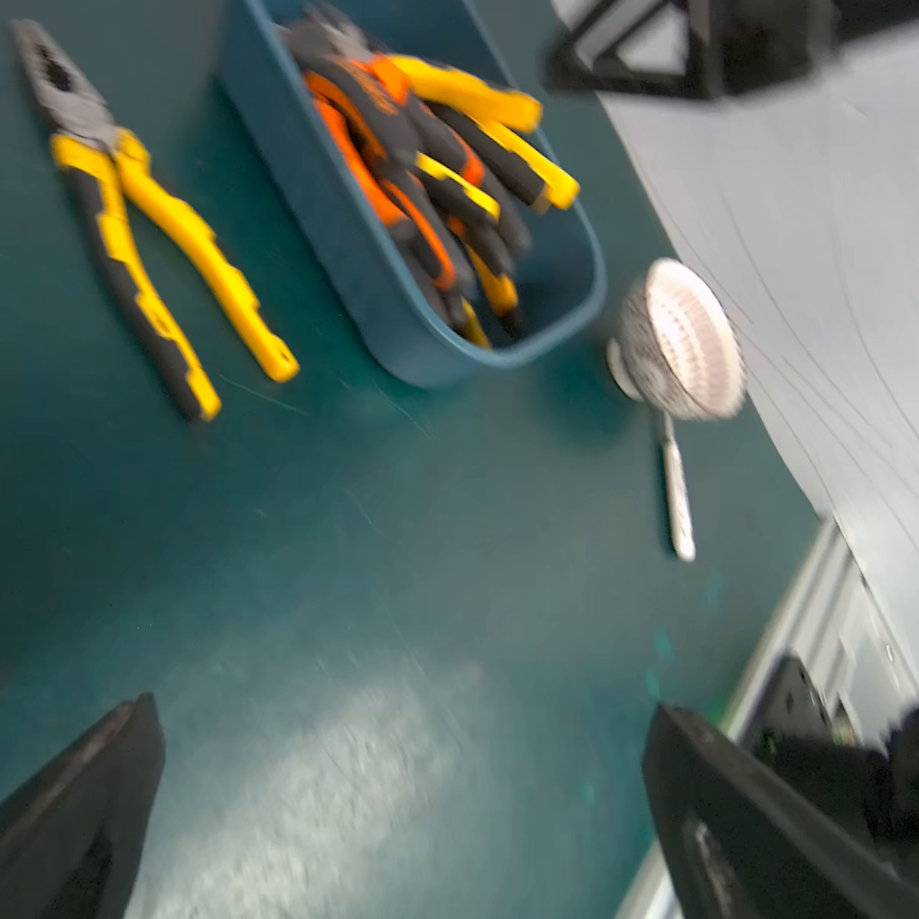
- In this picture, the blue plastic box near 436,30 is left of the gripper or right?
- Right
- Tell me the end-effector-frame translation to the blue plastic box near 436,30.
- Right: 0.021 meters, up: 0.161 meters and forward: 0.346 meters
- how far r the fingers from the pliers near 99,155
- 0.243 meters
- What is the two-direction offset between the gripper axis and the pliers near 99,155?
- Left: 0.129 meters and up: 0.092 meters
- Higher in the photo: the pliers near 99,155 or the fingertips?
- The pliers near 99,155
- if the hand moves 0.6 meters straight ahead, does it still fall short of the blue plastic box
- No
